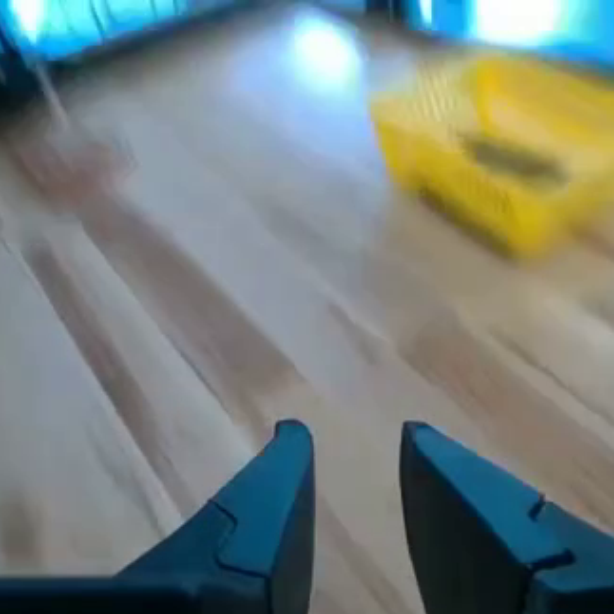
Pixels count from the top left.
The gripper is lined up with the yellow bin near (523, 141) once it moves 13.9 centimeters right and 3.6 centimeters up.
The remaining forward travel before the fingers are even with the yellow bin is 35.3 centimeters.
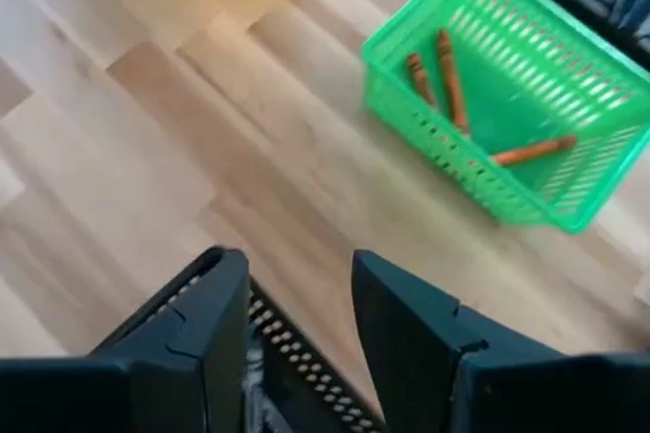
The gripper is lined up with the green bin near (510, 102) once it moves 16.0 centimeters right and 1.1 centimeters up.
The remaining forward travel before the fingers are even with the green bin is 20.7 centimeters.
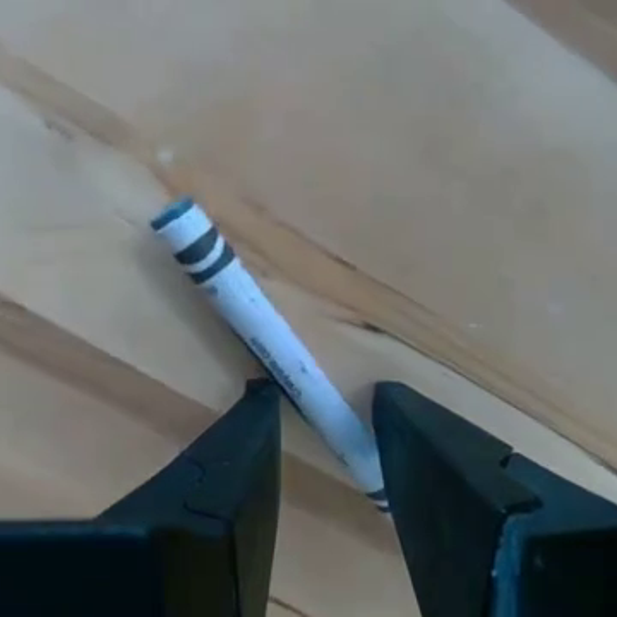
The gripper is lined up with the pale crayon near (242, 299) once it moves 1.8 centimeters left and 2.2 centimeters up.
